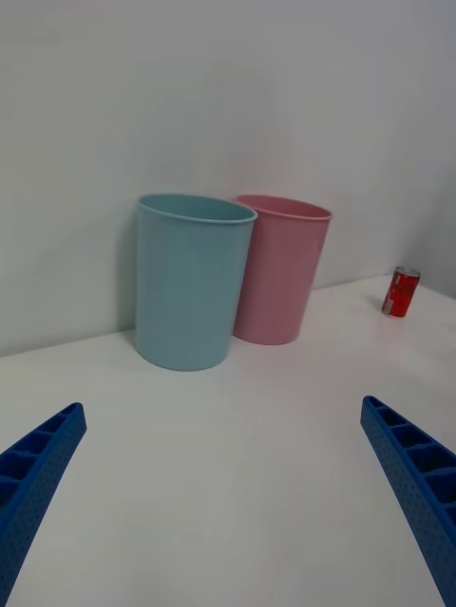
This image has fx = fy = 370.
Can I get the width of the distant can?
0.053 metres
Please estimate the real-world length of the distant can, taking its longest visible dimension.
0.110 metres
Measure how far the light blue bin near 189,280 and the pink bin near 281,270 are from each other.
0.171 metres
